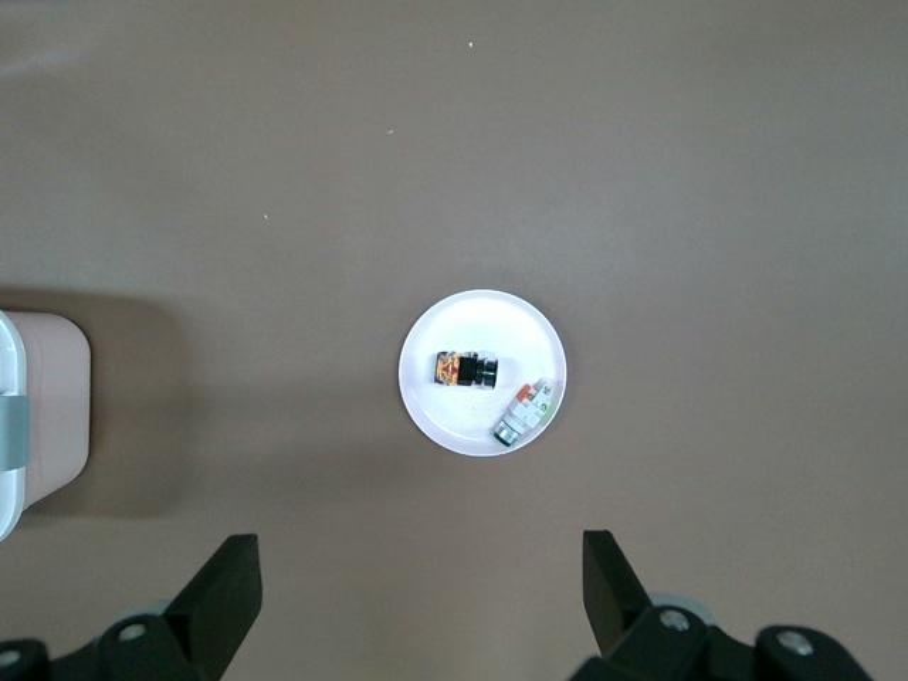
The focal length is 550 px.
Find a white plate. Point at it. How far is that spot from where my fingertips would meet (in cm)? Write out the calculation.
Where the fingertips would meet: pixel (420, 542), depth: about 16.4 cm
White plate: pixel (487, 322), depth: about 61.6 cm
Ahead = object depth - fingertip depth = 61.6 - 16.4 = 45.2 cm
Right of the fingertips: about 4.5 cm
Down from the fingertips: about -8.2 cm
Distance = sqrt(ahead^2 + right^2 + down^2) = sqrt(45.2^2 + 4.5^2 + (-8.2)^2) = 46.2 cm
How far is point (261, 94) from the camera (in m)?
0.602
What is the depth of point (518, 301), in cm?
60.5
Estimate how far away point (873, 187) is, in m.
0.606
